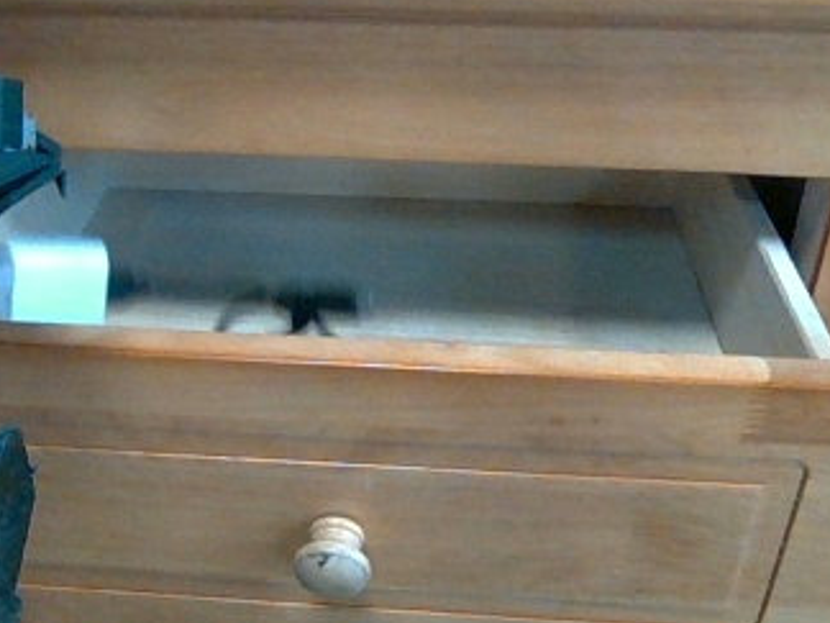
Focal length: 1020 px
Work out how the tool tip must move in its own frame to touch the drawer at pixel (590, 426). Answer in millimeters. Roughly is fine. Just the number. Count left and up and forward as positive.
-65, -139, 162

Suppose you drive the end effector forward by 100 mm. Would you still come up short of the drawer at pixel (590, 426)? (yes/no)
yes

